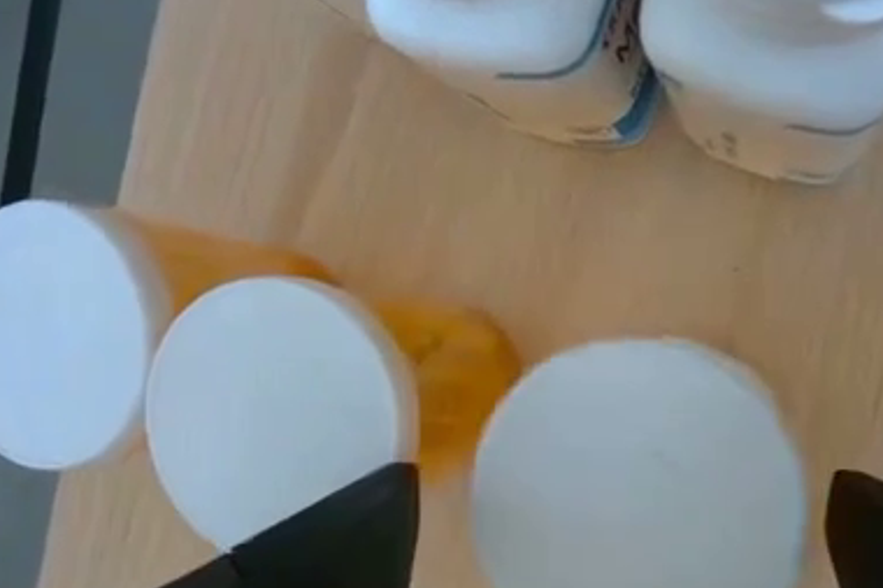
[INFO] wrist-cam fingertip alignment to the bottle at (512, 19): Left: 0.6 inches; up: 2.6 inches
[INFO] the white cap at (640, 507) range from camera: 3.8 inches
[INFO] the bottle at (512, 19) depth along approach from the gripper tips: 0.6 inches
